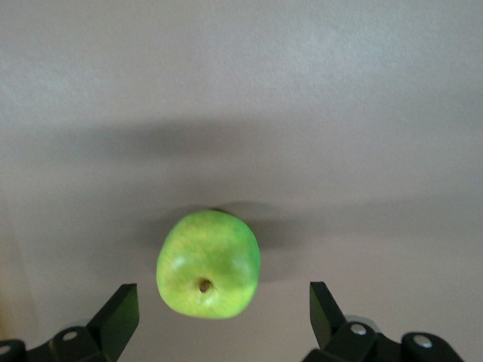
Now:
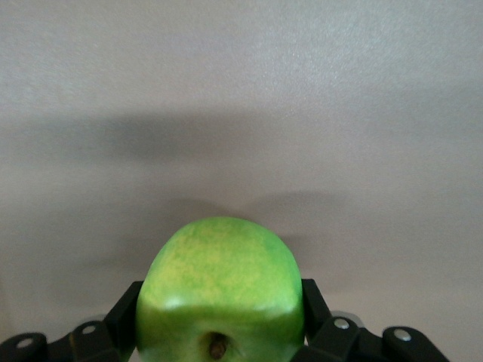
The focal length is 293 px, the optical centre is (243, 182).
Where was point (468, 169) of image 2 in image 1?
[383, 185]
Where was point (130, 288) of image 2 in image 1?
on the gripper
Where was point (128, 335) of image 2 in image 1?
on the gripper
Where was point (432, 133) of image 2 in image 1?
[352, 158]
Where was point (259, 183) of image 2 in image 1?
[221, 198]
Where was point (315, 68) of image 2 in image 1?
[259, 111]
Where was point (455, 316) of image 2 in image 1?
[386, 302]
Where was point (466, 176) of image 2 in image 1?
[383, 191]
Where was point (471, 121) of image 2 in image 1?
[381, 148]
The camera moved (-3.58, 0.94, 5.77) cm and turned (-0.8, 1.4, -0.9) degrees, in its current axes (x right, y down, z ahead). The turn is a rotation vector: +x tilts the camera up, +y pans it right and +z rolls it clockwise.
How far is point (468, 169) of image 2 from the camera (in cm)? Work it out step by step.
Match in image 1: (383, 185)
Lens distortion: small
With the camera's turn undone = (383, 185) rotated by (0.8, -1.4, 0.9) degrees = (374, 183)
Disparity in x = 374 - 468 = -94 px
Pixels from centre = 374 - 243 = 131 px
Depth = (focal length × move right - pixels from centre × move ahead) / disparity = (293 × (-3.58) - 131 × 5.77) / (-94) = (-1048.94 - 755.87) / (-94) = -1804.81 / (-94) = 19.2 cm
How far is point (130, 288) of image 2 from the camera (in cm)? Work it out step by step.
Match in image 1: it moves with the camera, so can't triangulate
Estimated depth ≈ 14.0 cm
